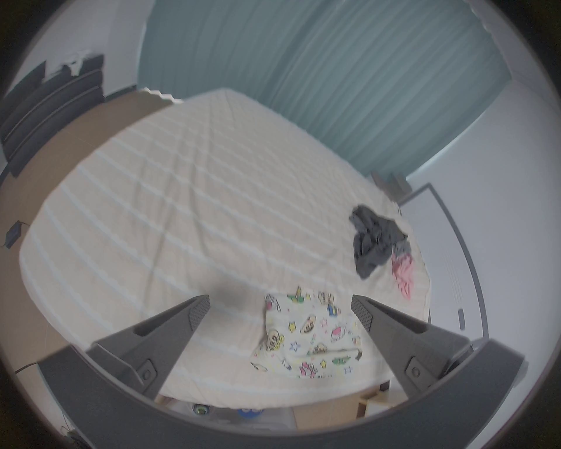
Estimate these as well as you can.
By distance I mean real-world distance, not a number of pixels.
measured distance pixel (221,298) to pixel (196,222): 186 millimetres
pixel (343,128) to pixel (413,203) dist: 1047 millimetres
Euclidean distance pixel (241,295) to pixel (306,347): 196 millimetres
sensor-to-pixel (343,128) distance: 1231 millimetres
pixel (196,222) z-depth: 336 millimetres
